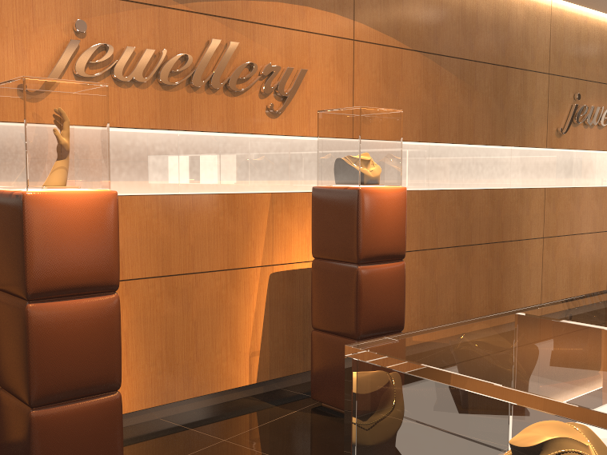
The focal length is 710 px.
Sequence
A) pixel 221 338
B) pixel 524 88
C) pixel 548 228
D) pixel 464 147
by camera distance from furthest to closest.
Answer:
pixel 548 228 > pixel 524 88 > pixel 464 147 > pixel 221 338

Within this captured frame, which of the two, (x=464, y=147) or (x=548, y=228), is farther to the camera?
(x=548, y=228)

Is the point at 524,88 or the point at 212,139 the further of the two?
the point at 524,88

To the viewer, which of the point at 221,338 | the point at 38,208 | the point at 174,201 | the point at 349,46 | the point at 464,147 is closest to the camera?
the point at 38,208

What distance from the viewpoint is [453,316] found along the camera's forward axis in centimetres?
646

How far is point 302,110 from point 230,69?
67cm

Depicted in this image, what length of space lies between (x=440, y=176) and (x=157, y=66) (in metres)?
2.88

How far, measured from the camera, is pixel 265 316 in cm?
502

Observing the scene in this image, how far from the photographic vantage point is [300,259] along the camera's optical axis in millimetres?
5206

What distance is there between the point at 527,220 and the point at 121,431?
4.98 metres

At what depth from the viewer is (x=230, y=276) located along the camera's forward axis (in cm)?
480

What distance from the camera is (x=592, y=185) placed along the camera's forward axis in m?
7.99

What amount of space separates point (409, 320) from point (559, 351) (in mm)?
4691

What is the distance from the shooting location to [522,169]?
706 cm

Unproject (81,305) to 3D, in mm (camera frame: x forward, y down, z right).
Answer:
(3261, 360, -1031)

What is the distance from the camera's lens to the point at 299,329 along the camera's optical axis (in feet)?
17.2

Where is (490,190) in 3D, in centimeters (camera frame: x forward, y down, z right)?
(672, -35, 176)

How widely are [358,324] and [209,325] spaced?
1002 mm

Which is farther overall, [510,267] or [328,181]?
[510,267]

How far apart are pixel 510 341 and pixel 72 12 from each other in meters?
3.36

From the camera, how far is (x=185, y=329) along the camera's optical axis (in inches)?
181

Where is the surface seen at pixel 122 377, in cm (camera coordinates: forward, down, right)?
(431, 92, -111)

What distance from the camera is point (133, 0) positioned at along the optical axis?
13.9 ft
